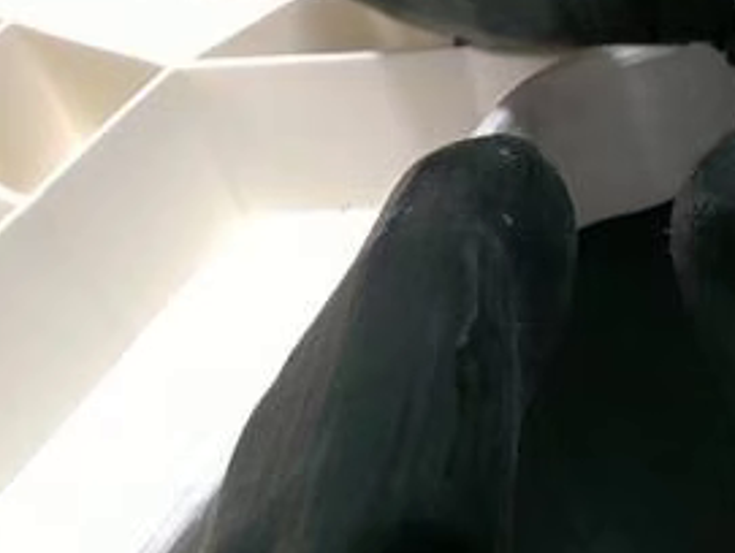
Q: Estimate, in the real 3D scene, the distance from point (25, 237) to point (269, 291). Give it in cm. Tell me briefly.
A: Roughly 3.7 centimetres.
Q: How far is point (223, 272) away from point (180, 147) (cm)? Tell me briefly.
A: About 2.1 centimetres, straight-line.
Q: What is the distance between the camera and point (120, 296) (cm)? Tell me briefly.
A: That's 17.9 centimetres.
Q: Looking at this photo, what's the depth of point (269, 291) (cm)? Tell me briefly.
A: Somewhere near 18.0 centimetres.
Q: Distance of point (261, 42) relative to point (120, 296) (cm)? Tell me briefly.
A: Estimated: 4.5 centimetres.
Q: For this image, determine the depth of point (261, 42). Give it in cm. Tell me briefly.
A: I'd estimate 17.9 centimetres.
